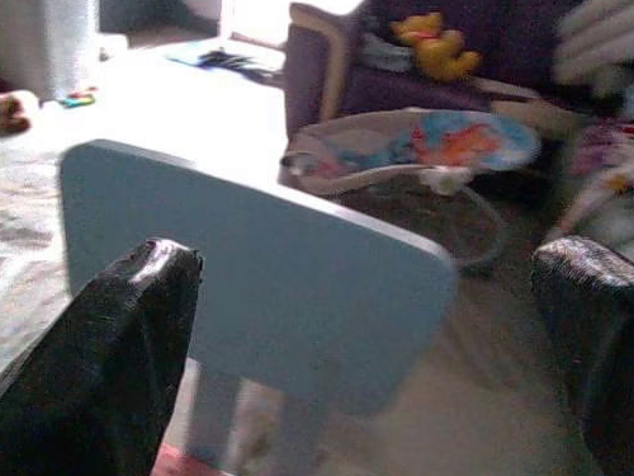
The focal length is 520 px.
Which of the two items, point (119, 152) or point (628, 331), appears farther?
point (119, 152)

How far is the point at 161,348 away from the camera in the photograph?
0.273 ft

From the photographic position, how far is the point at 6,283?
3.761 feet

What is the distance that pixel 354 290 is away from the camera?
1.364ft

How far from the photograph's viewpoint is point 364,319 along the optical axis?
1.391 feet

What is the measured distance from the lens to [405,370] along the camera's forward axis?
17.02 inches

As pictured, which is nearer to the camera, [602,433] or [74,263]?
[602,433]

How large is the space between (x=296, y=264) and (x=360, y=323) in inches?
2.83

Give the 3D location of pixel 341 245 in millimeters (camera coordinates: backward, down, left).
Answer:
(-404, 7, -20)

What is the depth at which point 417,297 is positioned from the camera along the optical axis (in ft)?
1.318

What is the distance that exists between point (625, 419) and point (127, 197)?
16.97 inches

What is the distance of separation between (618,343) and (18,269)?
1.327m

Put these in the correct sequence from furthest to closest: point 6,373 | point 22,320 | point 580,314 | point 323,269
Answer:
point 22,320 → point 323,269 → point 580,314 → point 6,373

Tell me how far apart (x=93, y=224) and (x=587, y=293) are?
18.03 inches

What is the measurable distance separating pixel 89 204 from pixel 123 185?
43mm

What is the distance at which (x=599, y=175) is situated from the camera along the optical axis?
3.609 feet

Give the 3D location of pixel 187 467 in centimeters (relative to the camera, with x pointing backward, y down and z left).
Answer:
(-51.6, 22.7, 12.8)

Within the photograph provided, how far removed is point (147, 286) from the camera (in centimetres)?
7.8

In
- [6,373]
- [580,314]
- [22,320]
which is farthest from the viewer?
[22,320]

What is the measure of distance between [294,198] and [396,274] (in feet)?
0.326

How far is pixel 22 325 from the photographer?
106.7cm

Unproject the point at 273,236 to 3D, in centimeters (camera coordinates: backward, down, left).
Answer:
(-41.9, 0.0, 3.5)

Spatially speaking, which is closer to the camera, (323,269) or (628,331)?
(628,331)
